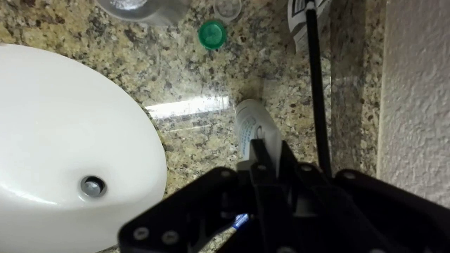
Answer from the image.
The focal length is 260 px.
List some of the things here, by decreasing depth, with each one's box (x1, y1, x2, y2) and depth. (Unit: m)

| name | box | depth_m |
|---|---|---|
| white sink | [0, 44, 166, 253] | 0.362 |
| green bottle cap | [198, 20, 226, 50] | 0.298 |
| white printed packet | [288, 0, 331, 52] | 0.232 |

